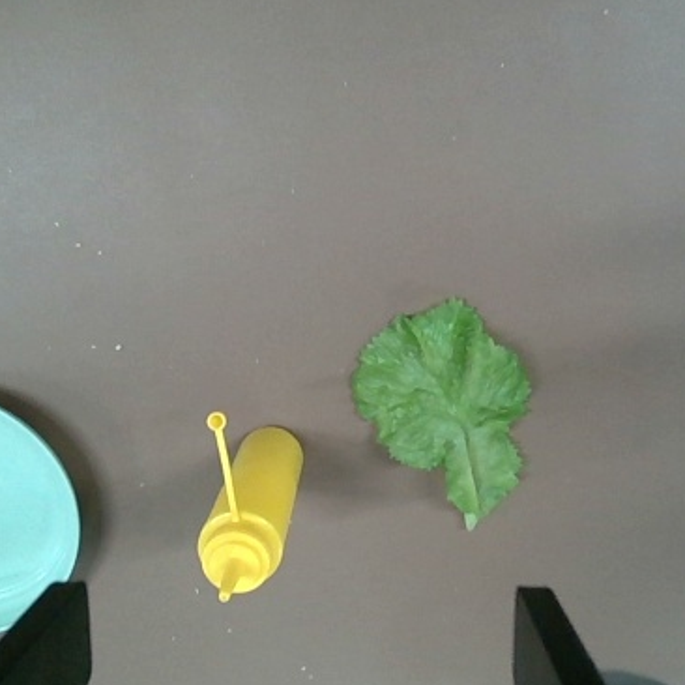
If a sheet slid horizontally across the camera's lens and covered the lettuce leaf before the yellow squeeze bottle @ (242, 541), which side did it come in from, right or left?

Right

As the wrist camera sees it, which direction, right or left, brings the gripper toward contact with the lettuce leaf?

Right

